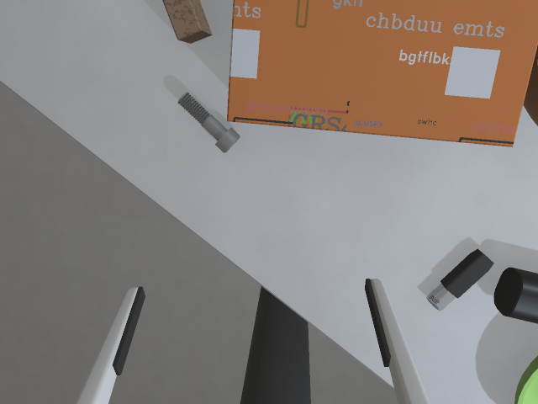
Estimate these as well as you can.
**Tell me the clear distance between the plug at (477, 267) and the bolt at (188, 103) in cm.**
17.2 centimetres.

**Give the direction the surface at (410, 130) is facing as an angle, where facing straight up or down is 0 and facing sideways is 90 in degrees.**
0 degrees.

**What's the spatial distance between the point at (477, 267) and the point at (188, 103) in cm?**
21.8 centimetres.

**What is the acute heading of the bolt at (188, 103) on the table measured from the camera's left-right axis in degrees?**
44 degrees.

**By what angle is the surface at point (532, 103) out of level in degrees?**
86 degrees.

